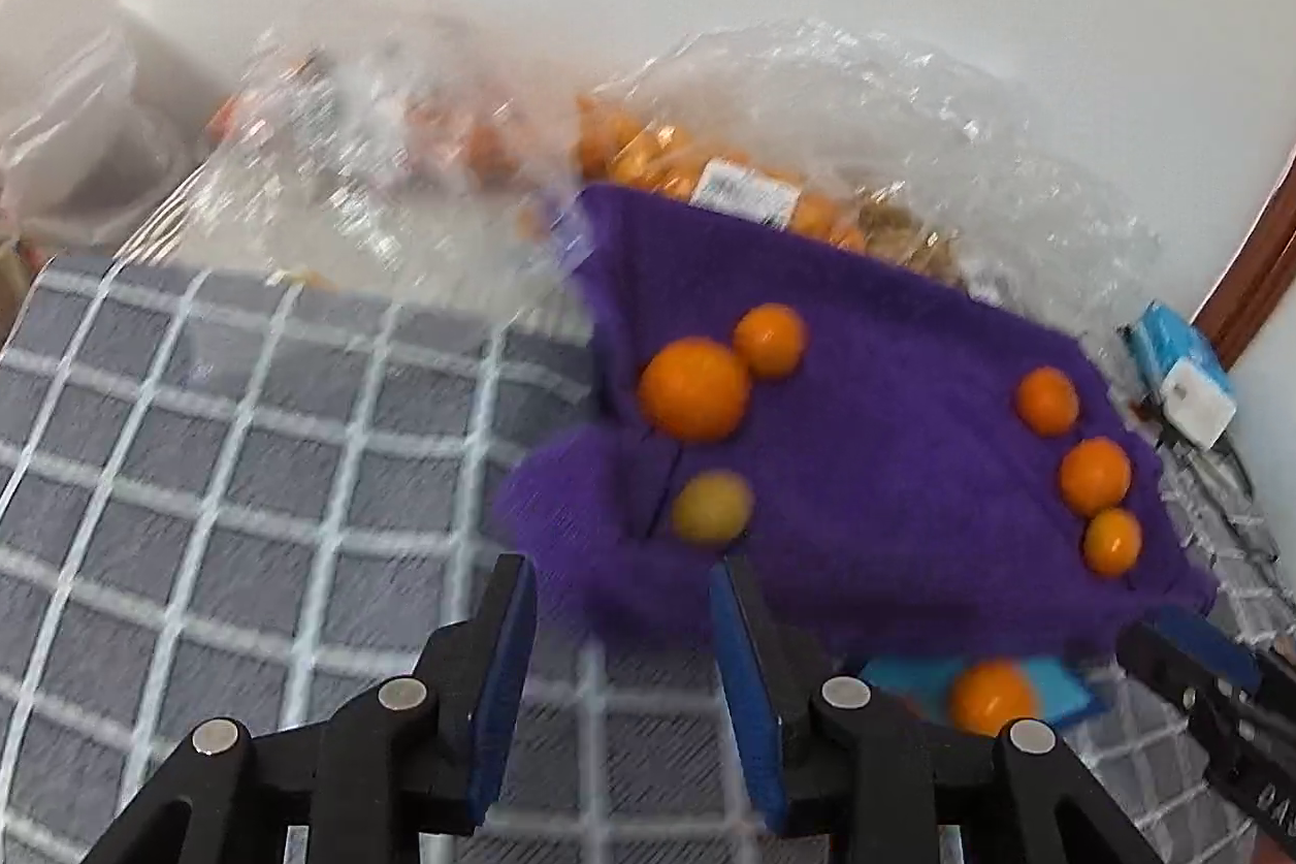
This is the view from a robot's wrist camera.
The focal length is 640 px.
Please give distance of the large orange @ <692, 387> from the purple towel @ <910, 517>. Tell me briefly.
=> Straight line: 111 millimeters.
Width across the large orange @ <692, 387>, please. Tell me briefly.
=> Looks like 40 millimeters.
How far away from the viewer does the purple towel sit? Tell me briefly.
=> Maybe 243 millimeters.
Which one is less deep in the scene, the grey checked bed cover or the large orange @ <692, 387>? Tell me briefly.
=> That would be the grey checked bed cover.
